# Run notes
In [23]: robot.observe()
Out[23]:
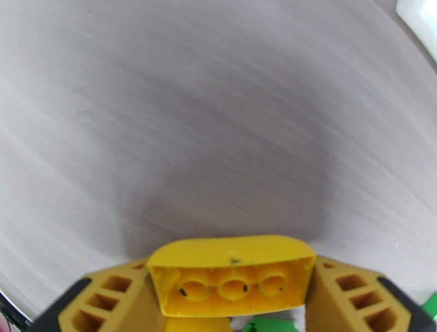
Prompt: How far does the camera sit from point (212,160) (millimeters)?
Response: 90 mm.

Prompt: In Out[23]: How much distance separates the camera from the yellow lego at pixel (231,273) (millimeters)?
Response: 75 mm.

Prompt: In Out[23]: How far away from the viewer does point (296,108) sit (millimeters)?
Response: 88 mm.

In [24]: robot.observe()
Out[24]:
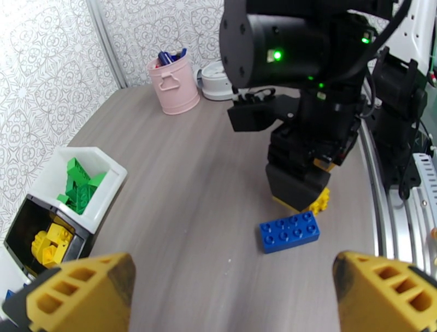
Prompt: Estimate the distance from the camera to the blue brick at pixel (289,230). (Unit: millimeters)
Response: 233 mm.

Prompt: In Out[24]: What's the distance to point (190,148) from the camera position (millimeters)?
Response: 390 mm.

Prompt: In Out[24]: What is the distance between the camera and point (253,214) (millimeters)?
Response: 278 mm.

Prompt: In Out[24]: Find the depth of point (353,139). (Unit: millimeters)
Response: 203 mm.

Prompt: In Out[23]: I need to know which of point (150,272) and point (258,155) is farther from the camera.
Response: Point (258,155).

